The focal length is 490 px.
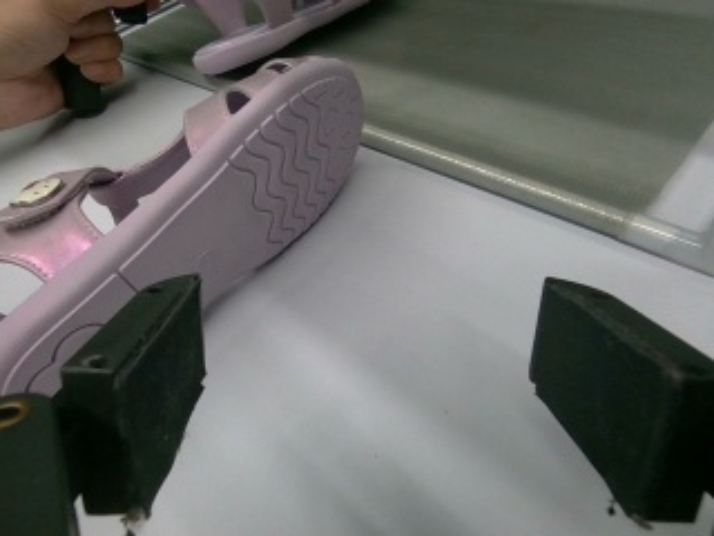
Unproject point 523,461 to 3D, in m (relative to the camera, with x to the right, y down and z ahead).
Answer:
(0.047, 0.055, 0.142)

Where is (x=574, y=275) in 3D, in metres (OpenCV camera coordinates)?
(0.079, 0.003, 0.182)

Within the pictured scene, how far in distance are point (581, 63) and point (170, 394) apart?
28.1cm

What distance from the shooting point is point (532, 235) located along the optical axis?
19.8 cm

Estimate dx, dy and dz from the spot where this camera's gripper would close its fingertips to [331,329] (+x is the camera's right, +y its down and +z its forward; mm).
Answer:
(-10, 16, 67)

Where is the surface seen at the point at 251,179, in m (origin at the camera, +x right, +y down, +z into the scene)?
(-0.037, -0.030, 0.165)

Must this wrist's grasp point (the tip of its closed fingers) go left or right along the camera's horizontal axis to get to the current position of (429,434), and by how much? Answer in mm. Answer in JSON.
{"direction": "right", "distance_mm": 22}

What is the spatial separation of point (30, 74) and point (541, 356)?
1.087 feet

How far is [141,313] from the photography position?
0.079m

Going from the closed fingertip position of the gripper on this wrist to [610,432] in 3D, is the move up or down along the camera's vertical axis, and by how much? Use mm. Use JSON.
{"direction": "down", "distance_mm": 20}

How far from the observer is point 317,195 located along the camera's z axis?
0.675 ft

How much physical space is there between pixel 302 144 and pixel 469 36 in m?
0.191

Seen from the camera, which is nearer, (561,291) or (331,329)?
(561,291)

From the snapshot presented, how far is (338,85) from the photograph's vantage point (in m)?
0.186

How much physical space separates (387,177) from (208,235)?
0.102m

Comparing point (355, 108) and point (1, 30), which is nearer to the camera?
point (355, 108)

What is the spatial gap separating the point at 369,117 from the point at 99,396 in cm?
23.3

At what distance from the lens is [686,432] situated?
7.0 cm

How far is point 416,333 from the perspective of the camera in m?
0.174

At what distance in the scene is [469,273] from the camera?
18.9 cm

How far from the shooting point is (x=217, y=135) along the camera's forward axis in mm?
154

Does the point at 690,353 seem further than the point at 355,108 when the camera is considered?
No

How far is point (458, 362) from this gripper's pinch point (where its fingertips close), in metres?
0.067

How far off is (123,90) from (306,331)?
0.884 feet

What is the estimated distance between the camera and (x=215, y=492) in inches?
5.74

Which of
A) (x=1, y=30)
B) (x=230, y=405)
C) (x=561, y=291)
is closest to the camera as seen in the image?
(x=561, y=291)

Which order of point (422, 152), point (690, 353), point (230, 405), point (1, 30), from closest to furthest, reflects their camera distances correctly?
point (690, 353)
point (230, 405)
point (422, 152)
point (1, 30)
